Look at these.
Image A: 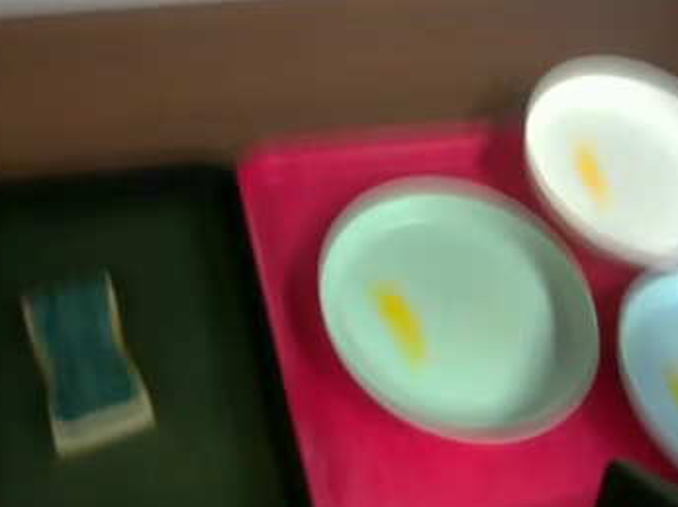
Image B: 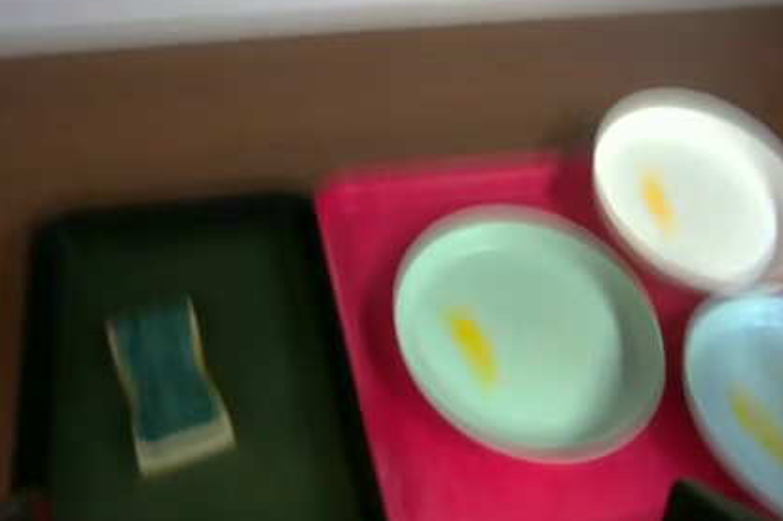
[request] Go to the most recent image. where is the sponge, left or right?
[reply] left
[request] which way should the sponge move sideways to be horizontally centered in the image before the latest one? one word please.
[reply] right
